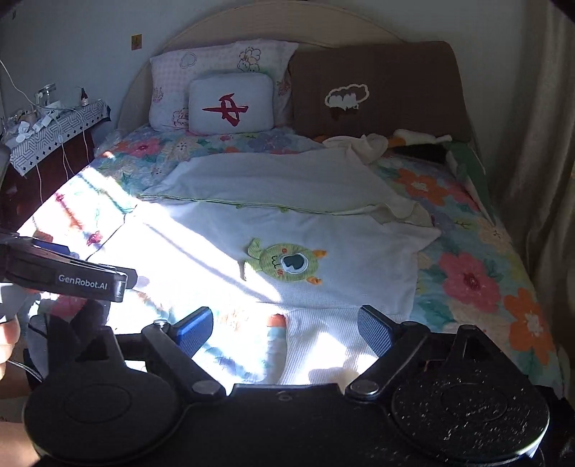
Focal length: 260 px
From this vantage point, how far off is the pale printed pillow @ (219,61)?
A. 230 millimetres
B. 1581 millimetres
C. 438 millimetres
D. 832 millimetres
D

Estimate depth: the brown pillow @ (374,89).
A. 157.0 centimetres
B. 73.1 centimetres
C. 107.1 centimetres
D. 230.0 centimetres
B

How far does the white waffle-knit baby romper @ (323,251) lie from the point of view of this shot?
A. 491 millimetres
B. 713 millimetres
A

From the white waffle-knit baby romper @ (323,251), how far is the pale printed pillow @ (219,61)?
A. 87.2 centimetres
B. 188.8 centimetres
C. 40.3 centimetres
A

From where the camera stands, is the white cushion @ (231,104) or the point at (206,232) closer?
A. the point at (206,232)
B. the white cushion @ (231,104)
A

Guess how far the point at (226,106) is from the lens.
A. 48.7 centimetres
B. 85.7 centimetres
B

